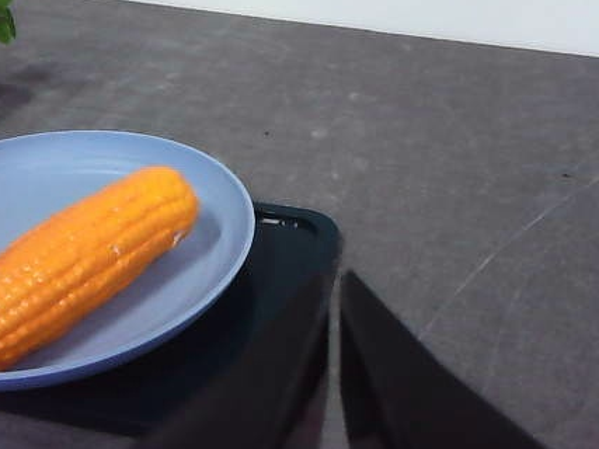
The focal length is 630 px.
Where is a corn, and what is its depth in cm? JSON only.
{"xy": [77, 258], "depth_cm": 27.5}
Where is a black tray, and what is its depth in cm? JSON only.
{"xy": [128, 399], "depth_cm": 26.4}
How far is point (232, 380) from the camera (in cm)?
8.0
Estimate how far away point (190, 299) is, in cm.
31.3
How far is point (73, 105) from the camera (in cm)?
51.7
